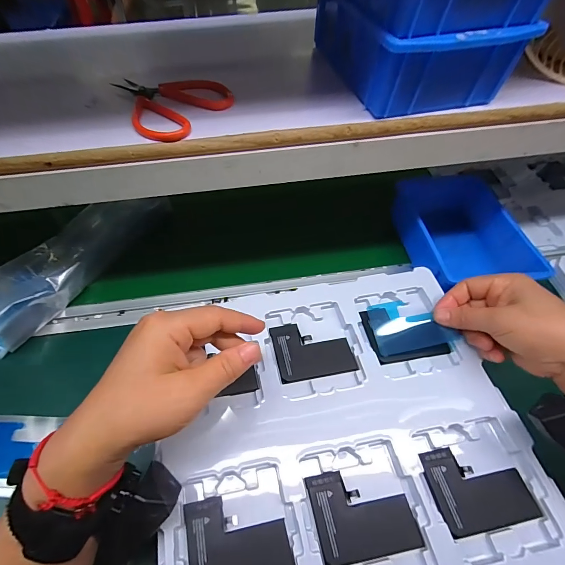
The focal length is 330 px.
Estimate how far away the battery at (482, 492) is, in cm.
26.9
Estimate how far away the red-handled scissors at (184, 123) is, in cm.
32.0
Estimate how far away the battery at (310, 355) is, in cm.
33.7
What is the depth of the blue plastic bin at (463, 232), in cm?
47.8
